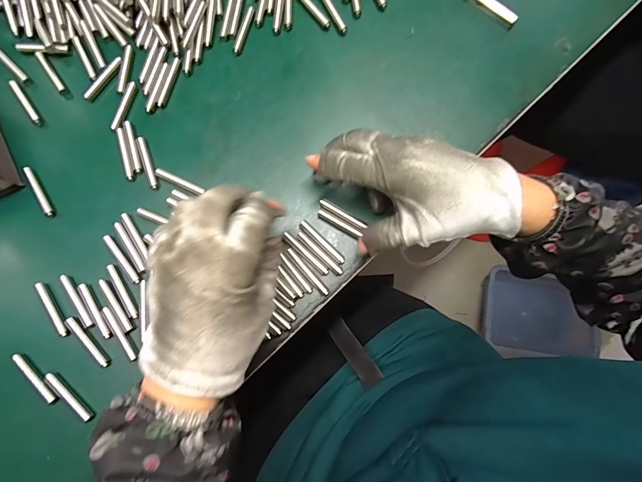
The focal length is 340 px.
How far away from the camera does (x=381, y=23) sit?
1.087 ft

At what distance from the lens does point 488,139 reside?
12.30 inches

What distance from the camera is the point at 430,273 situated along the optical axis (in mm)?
1015

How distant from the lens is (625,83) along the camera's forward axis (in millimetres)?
501

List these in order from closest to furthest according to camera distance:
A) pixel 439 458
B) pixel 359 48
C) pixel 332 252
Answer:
pixel 439 458 → pixel 332 252 → pixel 359 48

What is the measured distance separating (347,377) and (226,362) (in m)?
0.231

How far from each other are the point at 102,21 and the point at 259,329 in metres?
0.335

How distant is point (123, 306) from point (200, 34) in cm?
25.5

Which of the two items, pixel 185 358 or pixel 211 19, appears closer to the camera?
pixel 185 358

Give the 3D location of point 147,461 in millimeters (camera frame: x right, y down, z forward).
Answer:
(-87, 111, 171)

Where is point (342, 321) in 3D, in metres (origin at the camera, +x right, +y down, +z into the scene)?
(0.024, 0.091, 0.388)

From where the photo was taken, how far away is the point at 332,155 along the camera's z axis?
0.251m

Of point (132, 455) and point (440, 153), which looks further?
point (440, 153)

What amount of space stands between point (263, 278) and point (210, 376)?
6.4cm

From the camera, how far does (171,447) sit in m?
0.178

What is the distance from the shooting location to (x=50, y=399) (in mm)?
263

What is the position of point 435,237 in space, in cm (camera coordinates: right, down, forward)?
(7.8, -0.2, 23.3)

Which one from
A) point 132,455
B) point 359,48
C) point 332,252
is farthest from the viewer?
point 359,48

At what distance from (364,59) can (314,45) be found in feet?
0.162

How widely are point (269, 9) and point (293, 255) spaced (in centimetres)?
24.2

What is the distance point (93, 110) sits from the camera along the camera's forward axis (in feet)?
1.036

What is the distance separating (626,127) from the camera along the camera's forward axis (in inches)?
20.81

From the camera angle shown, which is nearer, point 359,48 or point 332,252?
point 332,252
